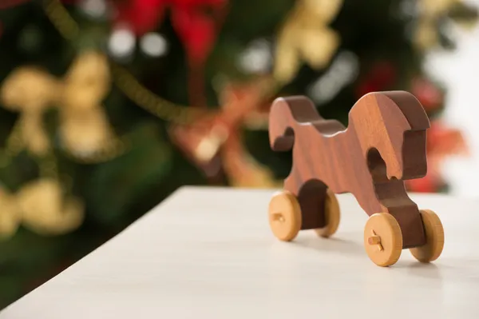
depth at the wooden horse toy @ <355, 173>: 0.681 m
